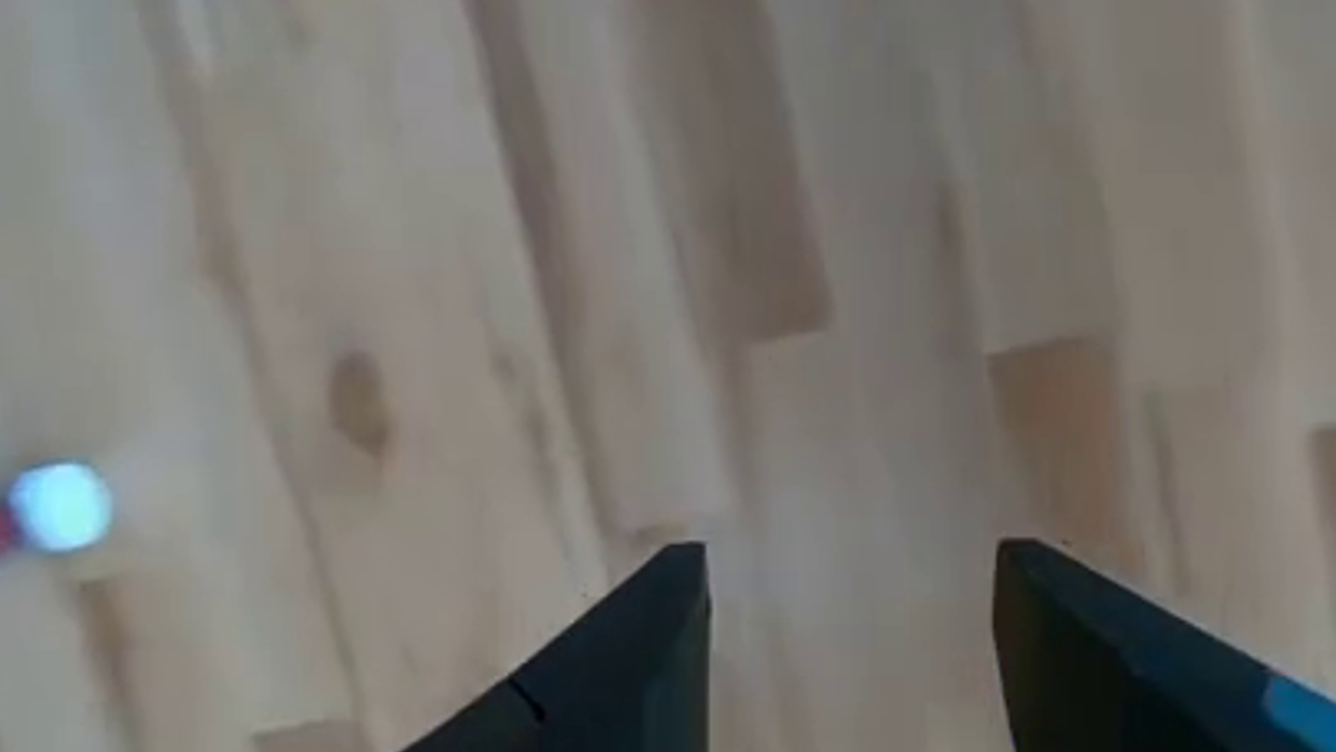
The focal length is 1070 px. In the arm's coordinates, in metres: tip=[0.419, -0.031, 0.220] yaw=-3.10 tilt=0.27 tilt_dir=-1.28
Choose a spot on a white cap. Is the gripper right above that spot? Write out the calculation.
White cap: pixel (61, 496)
Going straight down, the gripper lands at: (852, 391)
Gap right in the image: about -0.246 m
Gap up in the image: about -0.034 m
Image right, in the arm's axes = (cos(yaw), sin(yaw)) = (cos(-3.10), sin(-3.10)) = (-0.999, -0.042)
Image up, in the arm's axes = (-sin(yaw), cos(yaw)) = (0.042, -0.999)
Move = gap right * image right + gap up * image up = -0.246 * (-0.999, -0.042) + (-0.034) * (0.042, -0.999) = (0.244, 0.044) m
New position = tip + move = (0.419, -0.031) + (0.244, 0.044) = (0.663, 0.013) m
Length of the move = sqrt(0.244^2 + 0.044^2) = 0.248 m
Lined up (within 0.02 m)? 0.248 >= 0.02, so no
